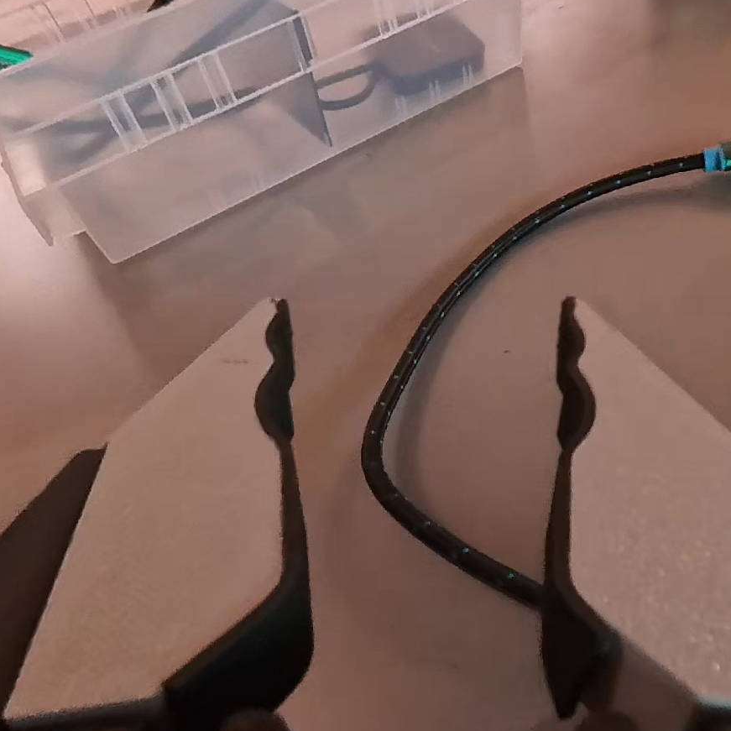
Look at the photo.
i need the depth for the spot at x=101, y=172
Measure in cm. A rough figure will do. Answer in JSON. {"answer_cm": 32}
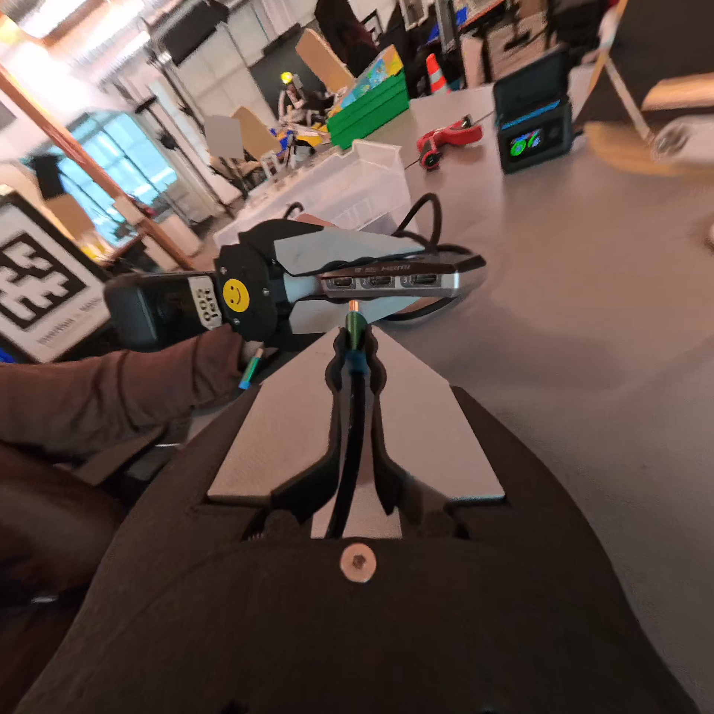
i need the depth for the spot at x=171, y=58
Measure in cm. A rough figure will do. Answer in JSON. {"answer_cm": 121}
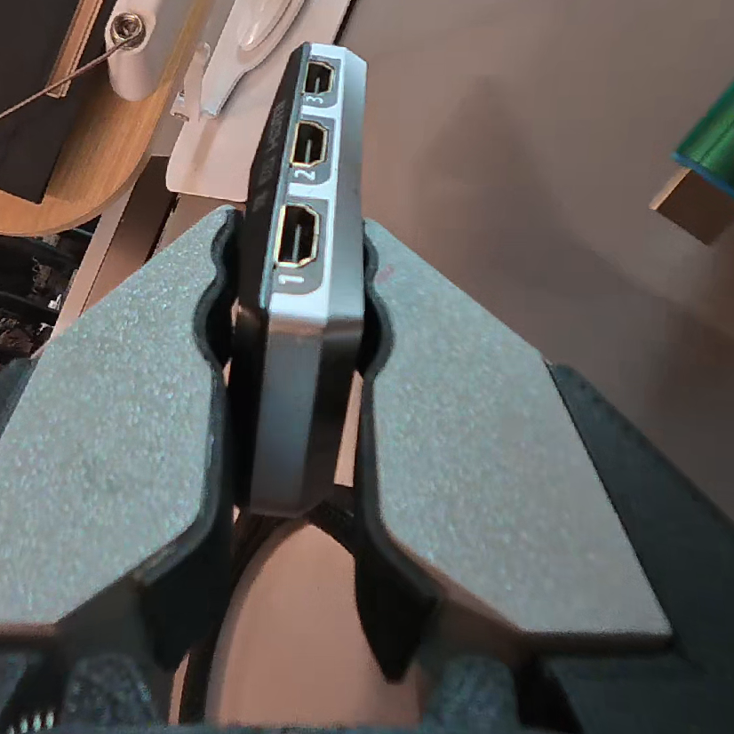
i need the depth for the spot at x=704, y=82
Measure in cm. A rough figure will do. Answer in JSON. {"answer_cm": 16}
